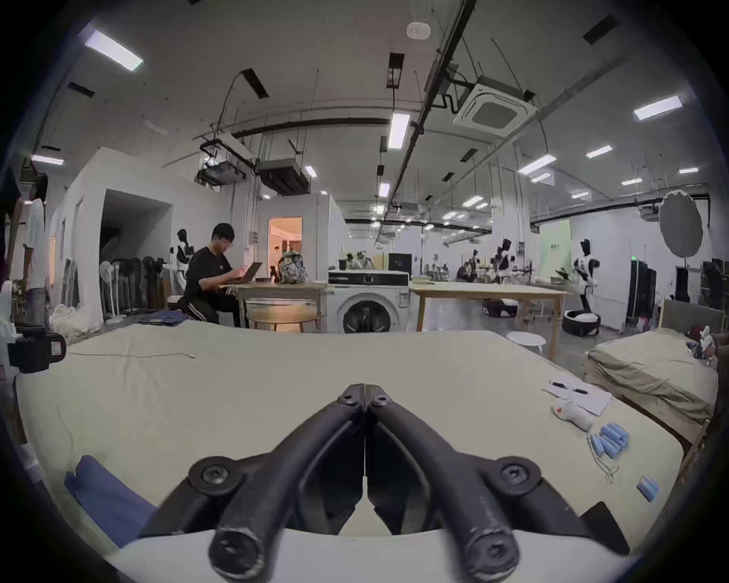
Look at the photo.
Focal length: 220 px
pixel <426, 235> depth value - 8.234 m.
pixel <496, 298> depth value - 1.536 m.
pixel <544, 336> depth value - 2.537 m.
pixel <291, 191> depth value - 5.881 m.
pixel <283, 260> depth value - 1.763 m.
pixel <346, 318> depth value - 1.587 m.
